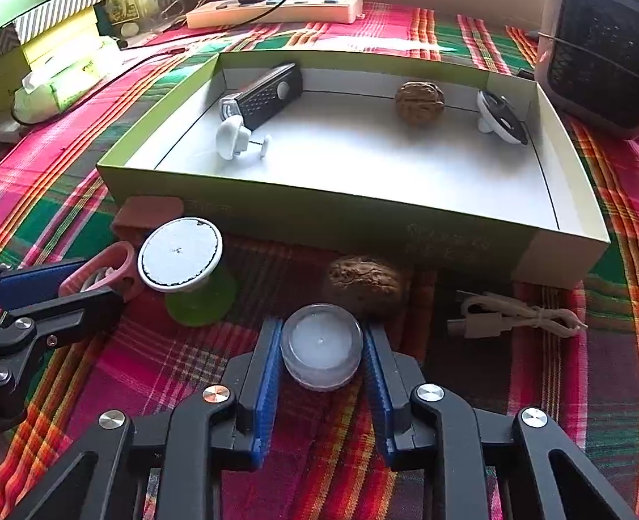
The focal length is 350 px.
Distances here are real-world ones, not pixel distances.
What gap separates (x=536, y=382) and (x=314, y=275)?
0.103 meters

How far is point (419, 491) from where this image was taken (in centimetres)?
9.5

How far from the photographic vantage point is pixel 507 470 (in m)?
0.064

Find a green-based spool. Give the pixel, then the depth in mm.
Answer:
[185, 261], 118 mm

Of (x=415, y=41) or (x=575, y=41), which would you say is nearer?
(x=575, y=41)

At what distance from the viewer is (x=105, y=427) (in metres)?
0.063

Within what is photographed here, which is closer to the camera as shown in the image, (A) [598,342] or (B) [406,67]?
(A) [598,342]

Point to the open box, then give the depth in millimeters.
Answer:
[377,222], 131 millimeters

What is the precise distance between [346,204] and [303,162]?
0.245 feet

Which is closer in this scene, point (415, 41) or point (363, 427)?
point (363, 427)

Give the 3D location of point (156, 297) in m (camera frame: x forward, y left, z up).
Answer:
(0.146, 0.074, -0.018)

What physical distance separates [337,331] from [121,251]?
0.104m

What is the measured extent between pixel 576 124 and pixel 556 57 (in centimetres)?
5.7

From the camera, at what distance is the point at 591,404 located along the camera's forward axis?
10.2cm

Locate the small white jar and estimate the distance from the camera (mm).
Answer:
[320,346], 110 mm

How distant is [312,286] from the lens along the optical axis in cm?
14.5

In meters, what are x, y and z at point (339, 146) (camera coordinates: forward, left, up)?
(0.198, -0.012, 0.067)

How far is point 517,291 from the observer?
0.444 ft

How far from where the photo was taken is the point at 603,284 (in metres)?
0.132

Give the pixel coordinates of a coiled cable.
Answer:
(511,319)

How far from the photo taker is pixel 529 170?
17.9 centimetres

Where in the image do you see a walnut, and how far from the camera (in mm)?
[362, 285], 117 mm
